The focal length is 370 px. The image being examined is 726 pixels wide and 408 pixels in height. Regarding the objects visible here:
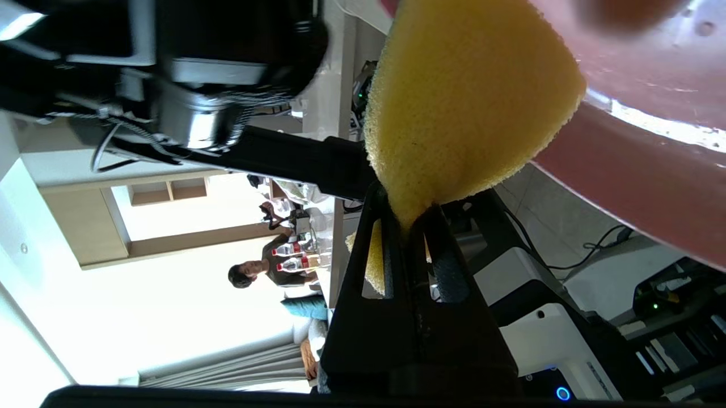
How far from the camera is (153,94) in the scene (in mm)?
200

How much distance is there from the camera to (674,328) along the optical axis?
840mm

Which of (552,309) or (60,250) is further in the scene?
(60,250)

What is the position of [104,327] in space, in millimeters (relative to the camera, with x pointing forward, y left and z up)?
(3605, 2595, -1236)

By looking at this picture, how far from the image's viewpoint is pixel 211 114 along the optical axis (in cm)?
19.9

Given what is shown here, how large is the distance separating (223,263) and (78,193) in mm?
1392

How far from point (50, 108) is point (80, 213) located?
365.3cm

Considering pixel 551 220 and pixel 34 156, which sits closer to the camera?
pixel 551 220

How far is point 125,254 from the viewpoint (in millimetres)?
3428

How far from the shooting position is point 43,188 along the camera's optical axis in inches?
111.85

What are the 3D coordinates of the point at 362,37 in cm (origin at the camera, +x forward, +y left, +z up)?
(106.3, 0.5, 48.7)

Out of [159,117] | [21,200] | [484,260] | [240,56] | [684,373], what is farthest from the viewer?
[21,200]

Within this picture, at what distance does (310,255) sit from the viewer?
73.94 inches

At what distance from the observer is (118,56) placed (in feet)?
0.527

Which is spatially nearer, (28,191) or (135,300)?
(28,191)

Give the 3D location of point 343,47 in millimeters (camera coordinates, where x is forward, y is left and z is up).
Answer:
(1071, 60, 460)

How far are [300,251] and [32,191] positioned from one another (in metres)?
2.398

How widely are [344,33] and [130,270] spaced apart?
3.421 m

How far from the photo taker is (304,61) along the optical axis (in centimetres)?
15.0

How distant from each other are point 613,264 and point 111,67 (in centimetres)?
121.4

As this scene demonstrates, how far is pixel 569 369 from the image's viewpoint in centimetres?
42.0

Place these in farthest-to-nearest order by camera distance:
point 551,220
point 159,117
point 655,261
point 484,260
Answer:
point 551,220 → point 655,261 → point 484,260 → point 159,117

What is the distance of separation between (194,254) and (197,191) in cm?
182.6
